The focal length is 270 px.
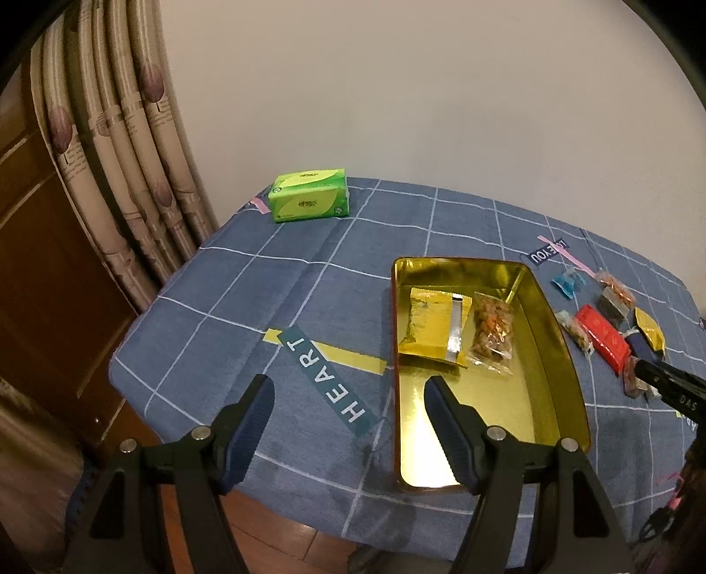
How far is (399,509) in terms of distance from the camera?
0.559 ft

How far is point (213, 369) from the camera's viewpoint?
269 millimetres

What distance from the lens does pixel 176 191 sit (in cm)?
68.0

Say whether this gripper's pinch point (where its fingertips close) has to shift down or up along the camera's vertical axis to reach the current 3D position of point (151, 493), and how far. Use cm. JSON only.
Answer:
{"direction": "down", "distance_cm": 2.4}

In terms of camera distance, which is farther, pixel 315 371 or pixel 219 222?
pixel 219 222

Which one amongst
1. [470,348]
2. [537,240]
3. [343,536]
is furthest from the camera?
[537,240]

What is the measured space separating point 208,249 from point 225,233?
1.90 inches

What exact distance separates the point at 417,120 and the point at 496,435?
54.9 centimetres

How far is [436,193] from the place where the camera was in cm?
50.0

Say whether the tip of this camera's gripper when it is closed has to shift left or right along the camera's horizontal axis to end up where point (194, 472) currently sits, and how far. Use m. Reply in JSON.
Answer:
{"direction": "left", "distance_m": 0.041}

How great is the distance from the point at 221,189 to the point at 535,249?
2.766ft

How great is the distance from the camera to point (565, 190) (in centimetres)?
39.1

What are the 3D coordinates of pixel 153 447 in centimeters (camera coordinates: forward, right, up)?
(6.3, -6.4, -4.7)

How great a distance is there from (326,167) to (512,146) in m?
0.42

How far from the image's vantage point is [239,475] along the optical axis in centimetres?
6.6

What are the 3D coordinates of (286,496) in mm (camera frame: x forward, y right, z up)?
(182, -51, -160)

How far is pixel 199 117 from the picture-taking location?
21.74 inches

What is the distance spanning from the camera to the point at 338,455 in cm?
20.7

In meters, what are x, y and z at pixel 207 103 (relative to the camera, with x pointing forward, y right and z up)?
(0.510, -0.382, 0.550)

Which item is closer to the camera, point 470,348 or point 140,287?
point 470,348

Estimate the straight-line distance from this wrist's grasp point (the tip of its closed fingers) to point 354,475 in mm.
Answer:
124

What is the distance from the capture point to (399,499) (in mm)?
176

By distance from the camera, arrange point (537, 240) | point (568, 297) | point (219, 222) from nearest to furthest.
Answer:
1. point (568, 297)
2. point (537, 240)
3. point (219, 222)

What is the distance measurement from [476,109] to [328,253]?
1.305 feet

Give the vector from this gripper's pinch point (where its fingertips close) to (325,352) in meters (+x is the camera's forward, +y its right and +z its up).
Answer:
(0.148, -0.023, -0.014)

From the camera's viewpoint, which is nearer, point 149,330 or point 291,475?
point 291,475

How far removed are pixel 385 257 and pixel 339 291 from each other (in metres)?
0.09
